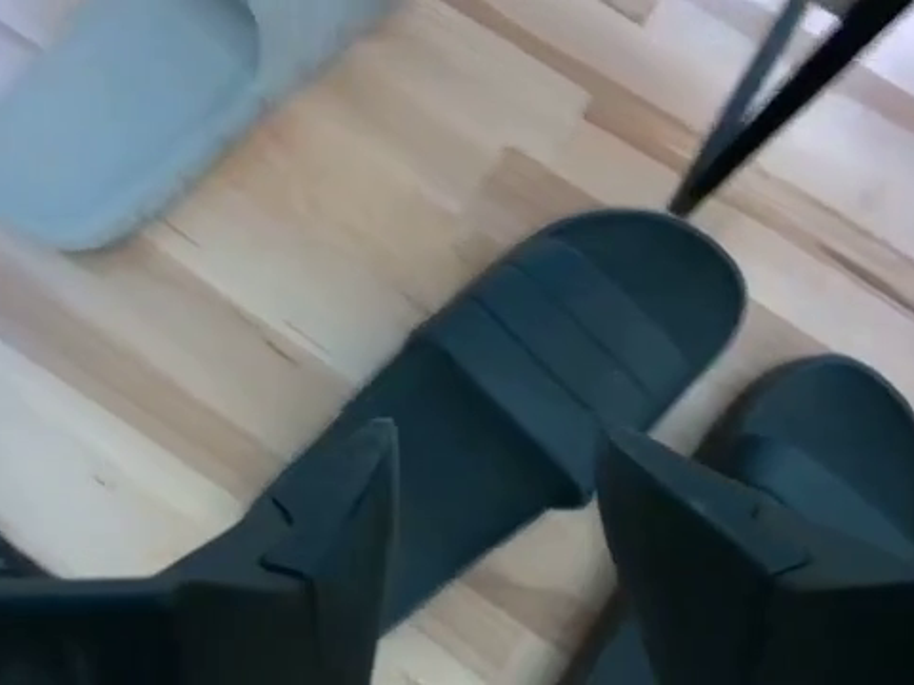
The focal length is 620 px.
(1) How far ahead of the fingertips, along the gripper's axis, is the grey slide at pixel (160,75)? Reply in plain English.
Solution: The gripper's remaining advance to be level with the grey slide at pixel (160,75) is 8.0 inches.
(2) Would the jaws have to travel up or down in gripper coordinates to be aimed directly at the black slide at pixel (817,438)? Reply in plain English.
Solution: To aim directly at the black slide at pixel (817,438), the end effector must shift, in its own frame, down.
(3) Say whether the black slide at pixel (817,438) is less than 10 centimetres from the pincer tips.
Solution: No.
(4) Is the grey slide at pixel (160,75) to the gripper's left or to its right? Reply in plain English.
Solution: With respect to the fingers, the grey slide at pixel (160,75) is located on the left.
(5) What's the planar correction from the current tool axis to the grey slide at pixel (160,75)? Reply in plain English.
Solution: To center the grey slide at pixel (160,75) on the tool axis, the gripper moves 5.6 inches to the left and 2.8 inches up.
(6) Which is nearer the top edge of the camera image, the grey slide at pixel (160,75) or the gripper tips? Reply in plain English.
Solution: The grey slide at pixel (160,75) is nearer the top of the camera image than the gripper tips.
